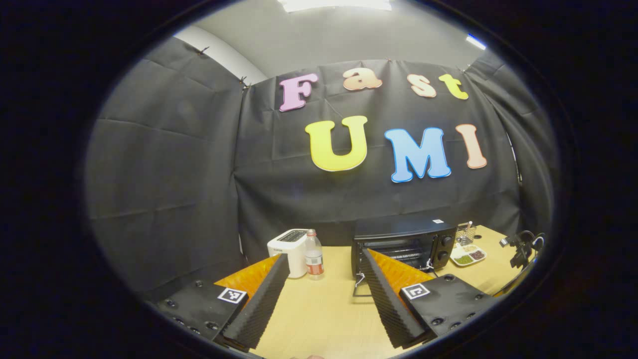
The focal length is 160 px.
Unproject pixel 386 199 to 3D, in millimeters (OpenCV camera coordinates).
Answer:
(357, 107, 785)

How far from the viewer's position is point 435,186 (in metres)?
0.704

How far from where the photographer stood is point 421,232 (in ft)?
1.317

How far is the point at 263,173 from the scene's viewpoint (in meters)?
0.950

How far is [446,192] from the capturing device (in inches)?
26.75

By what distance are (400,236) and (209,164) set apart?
1.035 m

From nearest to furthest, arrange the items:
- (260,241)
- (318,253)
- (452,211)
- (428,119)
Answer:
(318,253) → (452,211) → (428,119) → (260,241)

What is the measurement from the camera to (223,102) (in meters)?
0.926

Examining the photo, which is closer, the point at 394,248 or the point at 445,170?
the point at 394,248

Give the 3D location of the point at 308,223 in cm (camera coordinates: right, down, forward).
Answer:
(-6.2, 27.0, 88.9)

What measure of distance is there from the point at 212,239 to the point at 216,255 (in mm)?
111

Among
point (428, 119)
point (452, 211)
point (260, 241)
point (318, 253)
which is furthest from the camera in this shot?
point (260, 241)

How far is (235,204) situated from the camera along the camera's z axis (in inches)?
36.39

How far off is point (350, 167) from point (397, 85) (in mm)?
768

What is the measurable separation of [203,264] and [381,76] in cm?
175.6

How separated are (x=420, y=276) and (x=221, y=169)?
1.069 meters

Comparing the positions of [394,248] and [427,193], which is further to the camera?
[427,193]

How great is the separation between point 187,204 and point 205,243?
25.9 centimetres

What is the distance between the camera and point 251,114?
106.7 cm

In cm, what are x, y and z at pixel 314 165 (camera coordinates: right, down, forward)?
(-2.6, -10.5, 88.6)

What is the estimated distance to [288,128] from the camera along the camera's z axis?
973mm

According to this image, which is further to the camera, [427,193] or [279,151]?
[279,151]

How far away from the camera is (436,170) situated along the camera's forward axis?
0.706 m
